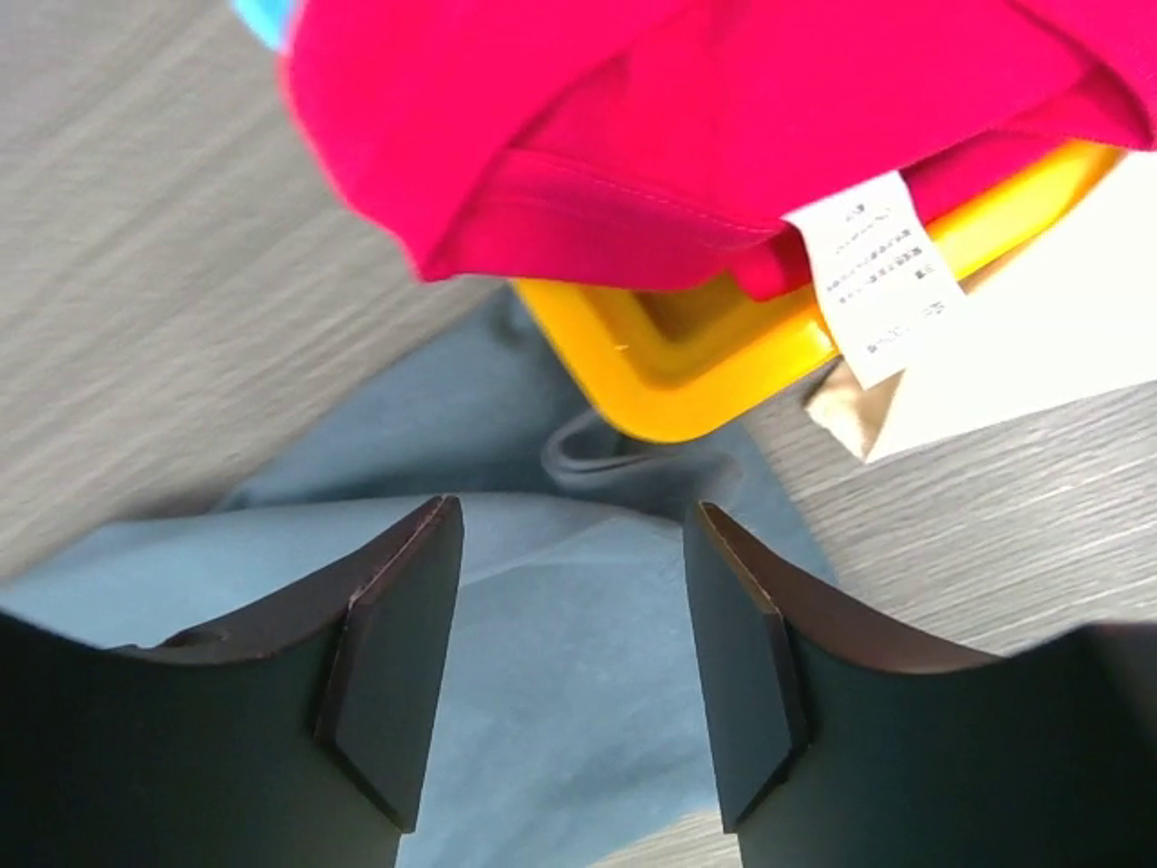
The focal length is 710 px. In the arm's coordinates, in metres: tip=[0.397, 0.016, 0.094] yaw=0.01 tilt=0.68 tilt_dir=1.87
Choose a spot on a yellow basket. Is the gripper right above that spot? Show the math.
Yellow basket: pixel (724, 353)
Going straight down, the gripper lands at: (628, 438)
Gap right in the image: about 0.030 m
Gap up in the image: about 0.034 m
Image right, in the arm's axes = (cos(yaw), sin(yaw)) = (cos(0.01), sin(0.01)) = (1.000, 0.010)
Image up, in the arm's axes = (-sin(yaw), cos(yaw)) = (-0.010, 1.000)
Move = gap right * image right + gap up * image up = 0.030 * (1.000, 0.010) + 0.034 * (-0.010, 1.000) = (0.030, 0.034) m
Goal = tip + move = (0.397, 0.016) + (0.030, 0.034) = (0.427, 0.050) m
Distance to move = sqrt(0.030^2 + 0.034^2) = 0.045 m
Lined up (within 0.02 m)? 0.045 >= 0.02, so no
